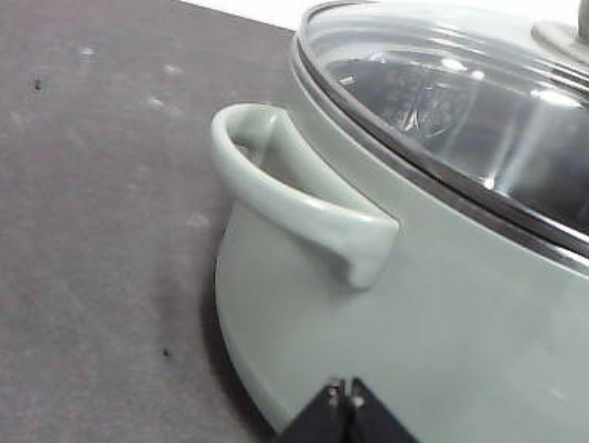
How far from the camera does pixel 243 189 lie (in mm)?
201

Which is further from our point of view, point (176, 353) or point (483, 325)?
point (176, 353)

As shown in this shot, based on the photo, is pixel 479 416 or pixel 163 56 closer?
pixel 479 416

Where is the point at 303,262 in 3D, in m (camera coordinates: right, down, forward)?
(0.003, 0.013, 0.228)

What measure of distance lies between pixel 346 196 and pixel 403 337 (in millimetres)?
46

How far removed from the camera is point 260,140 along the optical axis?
0.242m

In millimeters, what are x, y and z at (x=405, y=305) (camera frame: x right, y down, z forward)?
(33, 25, 203)

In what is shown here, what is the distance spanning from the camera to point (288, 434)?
0.104m

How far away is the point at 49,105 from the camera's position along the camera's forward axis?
461 millimetres

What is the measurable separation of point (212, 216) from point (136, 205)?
0.042 m

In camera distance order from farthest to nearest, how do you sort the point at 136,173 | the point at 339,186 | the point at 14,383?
the point at 136,173
the point at 14,383
the point at 339,186

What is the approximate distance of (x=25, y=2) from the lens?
1.965ft

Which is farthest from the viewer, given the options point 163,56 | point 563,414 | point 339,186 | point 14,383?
point 163,56

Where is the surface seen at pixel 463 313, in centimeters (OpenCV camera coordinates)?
(4.8, 2.6, 19.3)

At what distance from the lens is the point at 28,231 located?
34.7cm

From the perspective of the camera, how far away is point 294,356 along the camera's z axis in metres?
0.239

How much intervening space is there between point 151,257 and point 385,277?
0.180m

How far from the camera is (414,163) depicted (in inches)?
7.73

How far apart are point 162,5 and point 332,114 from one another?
534mm

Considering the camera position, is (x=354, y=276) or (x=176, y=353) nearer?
(x=354, y=276)

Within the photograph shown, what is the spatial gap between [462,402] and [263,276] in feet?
0.278

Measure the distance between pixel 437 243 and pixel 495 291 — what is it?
0.068 ft

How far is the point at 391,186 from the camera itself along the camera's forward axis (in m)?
0.200
